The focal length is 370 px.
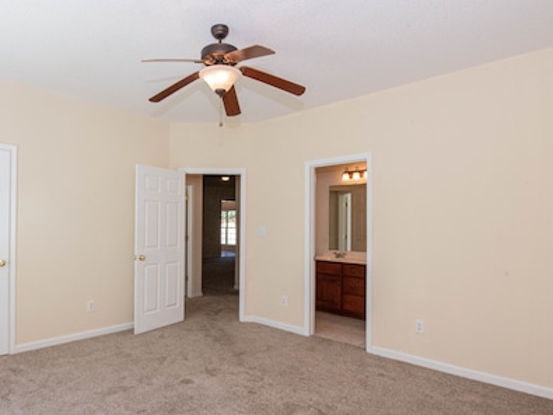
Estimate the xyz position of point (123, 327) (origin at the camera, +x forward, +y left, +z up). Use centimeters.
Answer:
(412, 179, -140)

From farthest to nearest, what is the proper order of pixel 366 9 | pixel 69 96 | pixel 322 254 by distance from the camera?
pixel 322 254
pixel 69 96
pixel 366 9

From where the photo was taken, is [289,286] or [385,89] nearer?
[385,89]

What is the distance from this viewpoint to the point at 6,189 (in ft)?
10.7

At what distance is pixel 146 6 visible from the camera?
88.3 inches

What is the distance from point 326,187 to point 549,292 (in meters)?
3.15

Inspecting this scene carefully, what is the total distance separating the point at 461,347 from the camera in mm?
3268

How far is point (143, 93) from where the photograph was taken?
366 centimetres

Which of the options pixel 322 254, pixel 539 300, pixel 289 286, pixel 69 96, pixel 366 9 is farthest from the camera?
pixel 322 254

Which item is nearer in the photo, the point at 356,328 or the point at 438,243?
the point at 438,243

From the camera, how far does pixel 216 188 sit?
1189 cm

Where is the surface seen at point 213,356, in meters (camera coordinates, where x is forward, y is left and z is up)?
(3.40, 0.61, -1.40)

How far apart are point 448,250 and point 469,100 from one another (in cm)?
126

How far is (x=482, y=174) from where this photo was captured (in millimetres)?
3257

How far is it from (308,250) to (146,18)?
111 inches

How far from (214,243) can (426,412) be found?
10.1 metres

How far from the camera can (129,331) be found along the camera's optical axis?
4.07 meters

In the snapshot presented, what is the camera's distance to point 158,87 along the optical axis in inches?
139

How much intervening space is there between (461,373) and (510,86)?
2.33m

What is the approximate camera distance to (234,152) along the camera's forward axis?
4787mm

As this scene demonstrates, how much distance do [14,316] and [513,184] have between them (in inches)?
175

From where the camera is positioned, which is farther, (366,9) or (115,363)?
(115,363)

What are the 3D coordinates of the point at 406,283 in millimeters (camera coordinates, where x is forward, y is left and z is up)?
(3591, -1179, -718)
